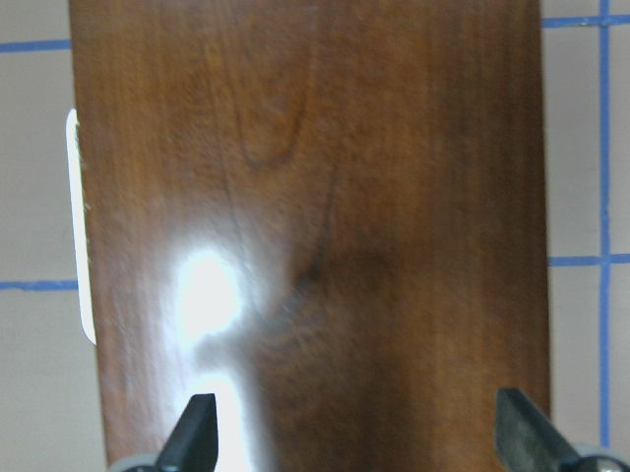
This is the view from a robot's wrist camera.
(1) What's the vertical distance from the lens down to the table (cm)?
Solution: 25.5 centimetres.
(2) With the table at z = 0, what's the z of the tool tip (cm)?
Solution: 9.9 centimetres.
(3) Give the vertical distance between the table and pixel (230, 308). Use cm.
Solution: 0.0 centimetres.
